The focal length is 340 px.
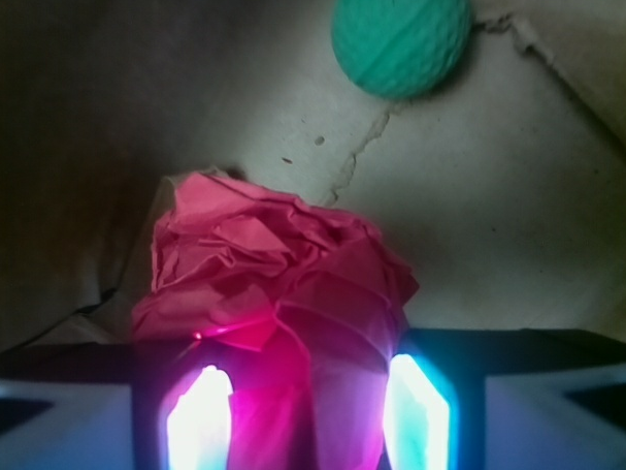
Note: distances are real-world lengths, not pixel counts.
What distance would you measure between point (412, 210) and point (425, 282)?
1.14 inches

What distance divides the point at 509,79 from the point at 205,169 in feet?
0.39

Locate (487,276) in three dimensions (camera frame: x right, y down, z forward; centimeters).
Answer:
(6.5, 1.5, 12.7)

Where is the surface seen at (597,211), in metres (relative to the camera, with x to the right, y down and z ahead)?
(0.097, -0.008, 0.113)

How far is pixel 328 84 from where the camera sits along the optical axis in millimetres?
125

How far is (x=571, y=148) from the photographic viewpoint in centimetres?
11.0

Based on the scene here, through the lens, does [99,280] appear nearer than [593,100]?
No

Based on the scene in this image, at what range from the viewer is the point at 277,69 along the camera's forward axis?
128 mm

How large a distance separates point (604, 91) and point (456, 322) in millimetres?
94

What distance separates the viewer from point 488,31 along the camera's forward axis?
0.11 m

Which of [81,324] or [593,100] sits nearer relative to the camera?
[593,100]

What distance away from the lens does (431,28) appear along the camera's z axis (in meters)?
0.09

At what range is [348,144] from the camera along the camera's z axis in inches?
5.07

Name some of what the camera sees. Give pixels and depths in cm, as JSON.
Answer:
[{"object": "green ball", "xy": [401, 38], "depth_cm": 9.3}]

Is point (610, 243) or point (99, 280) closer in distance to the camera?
point (610, 243)

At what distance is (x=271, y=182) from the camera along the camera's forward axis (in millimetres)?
139

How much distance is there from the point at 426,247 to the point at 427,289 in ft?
0.06

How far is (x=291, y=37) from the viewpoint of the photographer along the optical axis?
0.405 feet
